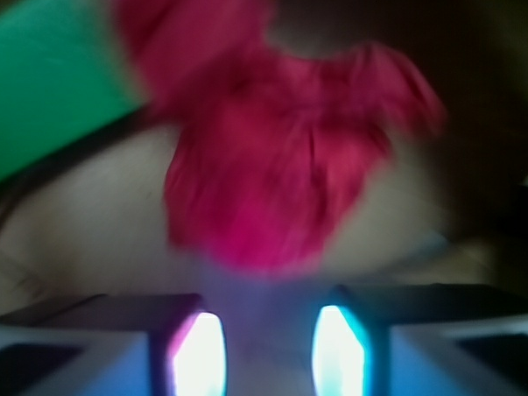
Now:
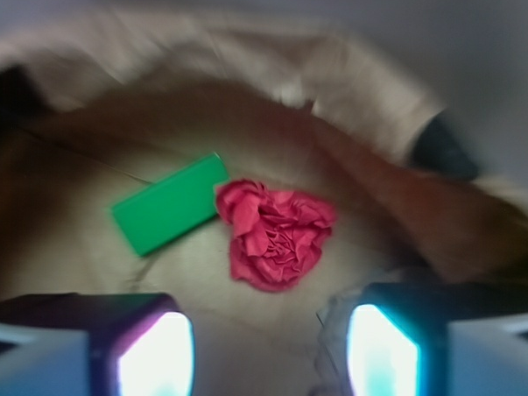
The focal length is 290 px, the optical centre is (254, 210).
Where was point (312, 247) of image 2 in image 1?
moved
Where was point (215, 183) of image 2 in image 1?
moved
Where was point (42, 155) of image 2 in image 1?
out of view
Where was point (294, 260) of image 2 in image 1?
moved
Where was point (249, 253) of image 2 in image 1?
moved
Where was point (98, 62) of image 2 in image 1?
out of view
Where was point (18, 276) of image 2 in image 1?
out of view
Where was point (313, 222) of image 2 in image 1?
moved
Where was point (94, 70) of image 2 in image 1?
out of view
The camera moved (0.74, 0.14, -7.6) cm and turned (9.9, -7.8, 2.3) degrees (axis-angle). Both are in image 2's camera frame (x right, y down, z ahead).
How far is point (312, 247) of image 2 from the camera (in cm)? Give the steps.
In image 1: it moved, so can't triangulate
Depth by eye ≈ 15.8 cm
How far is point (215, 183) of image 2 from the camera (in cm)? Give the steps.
In image 1: it moved, so can't triangulate
Depth by eye ≈ 15.7 cm
